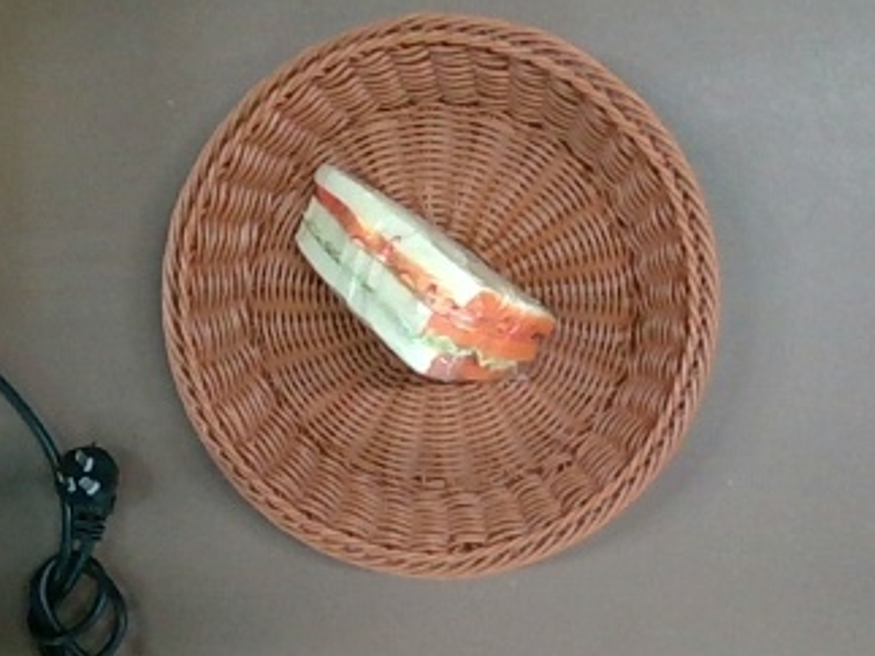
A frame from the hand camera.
Query: True or false: the basket at [578, 153] is not larger than the sandwich in real life?
Result: false
Query: If your backpack had only a little room left, which would be harder to squeeze in: the basket at [578, 153] or the sandwich?
Result: the basket
Query: Would the horizontal pixel coordinate of the centre be smaller than that of the basket at [578, 153]?
Result: yes
Query: Which side edge, right or left, would the basket at [578, 153] leave the frame through if it took the longest horizontal path out?
Result: left
